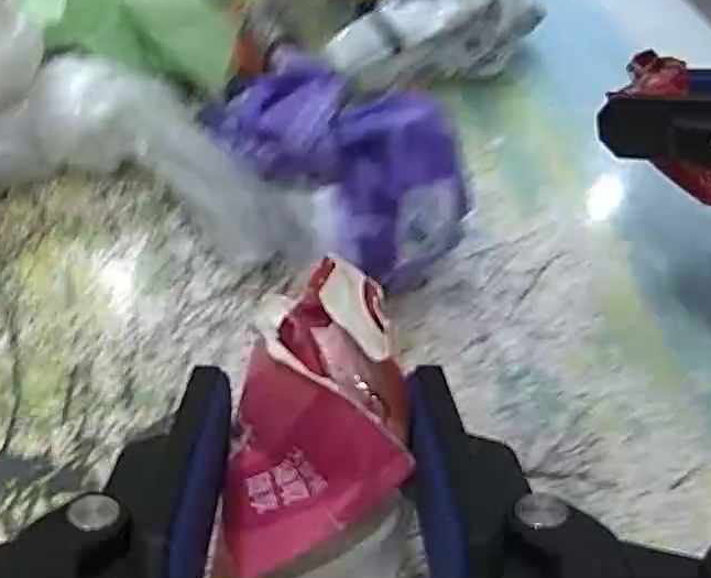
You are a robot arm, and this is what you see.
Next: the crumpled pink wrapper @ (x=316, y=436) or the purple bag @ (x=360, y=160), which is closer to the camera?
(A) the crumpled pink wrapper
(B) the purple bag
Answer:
(A) the crumpled pink wrapper
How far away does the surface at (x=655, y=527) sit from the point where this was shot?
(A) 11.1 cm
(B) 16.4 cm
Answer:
(B) 16.4 cm
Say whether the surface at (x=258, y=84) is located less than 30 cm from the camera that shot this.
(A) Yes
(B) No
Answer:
(A) Yes
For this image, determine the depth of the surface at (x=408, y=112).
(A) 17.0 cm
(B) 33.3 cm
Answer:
(A) 17.0 cm
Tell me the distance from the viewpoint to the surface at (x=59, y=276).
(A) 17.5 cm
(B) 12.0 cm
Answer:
(A) 17.5 cm
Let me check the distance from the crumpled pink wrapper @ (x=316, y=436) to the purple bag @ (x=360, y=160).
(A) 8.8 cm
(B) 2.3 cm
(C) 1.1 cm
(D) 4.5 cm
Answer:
(A) 8.8 cm
